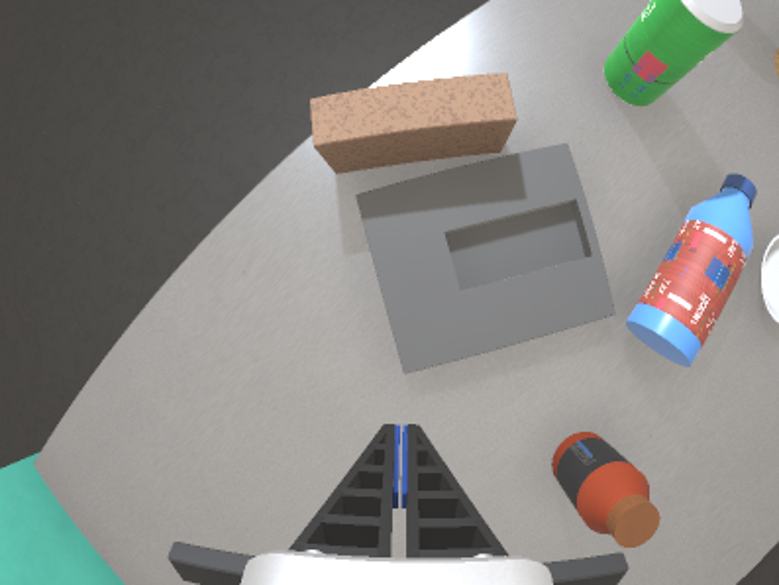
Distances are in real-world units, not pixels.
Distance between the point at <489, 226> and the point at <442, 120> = 8.9 cm
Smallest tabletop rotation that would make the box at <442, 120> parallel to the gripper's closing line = 9 degrees
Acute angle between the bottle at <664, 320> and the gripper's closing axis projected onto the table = 56 degrees
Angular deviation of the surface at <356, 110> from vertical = 90 degrees
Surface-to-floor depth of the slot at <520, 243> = 1.4 cm
